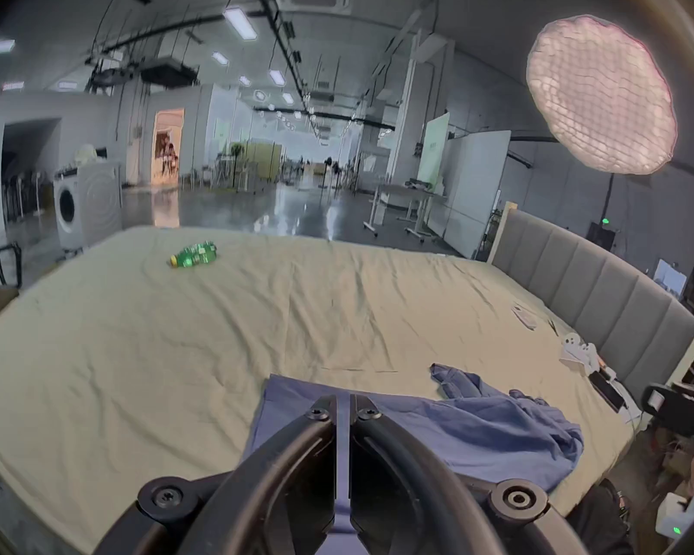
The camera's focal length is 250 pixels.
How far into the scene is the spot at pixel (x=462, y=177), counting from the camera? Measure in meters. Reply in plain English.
Approximately 3.3 m.
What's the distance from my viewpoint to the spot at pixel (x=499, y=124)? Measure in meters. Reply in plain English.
6.4 m.
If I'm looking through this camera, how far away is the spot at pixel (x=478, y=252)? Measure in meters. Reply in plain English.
Maybe 2.8 m.
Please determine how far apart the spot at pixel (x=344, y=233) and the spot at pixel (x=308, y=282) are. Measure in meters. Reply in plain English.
Roughly 2.6 m.
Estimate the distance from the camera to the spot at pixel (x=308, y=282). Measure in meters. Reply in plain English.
The camera is 0.7 m from the spot at pixel (x=308, y=282).
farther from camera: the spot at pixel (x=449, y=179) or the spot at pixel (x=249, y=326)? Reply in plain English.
the spot at pixel (x=449, y=179)
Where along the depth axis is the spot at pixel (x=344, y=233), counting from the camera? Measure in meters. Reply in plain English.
Roughly 3.2 m from the viewpoint.
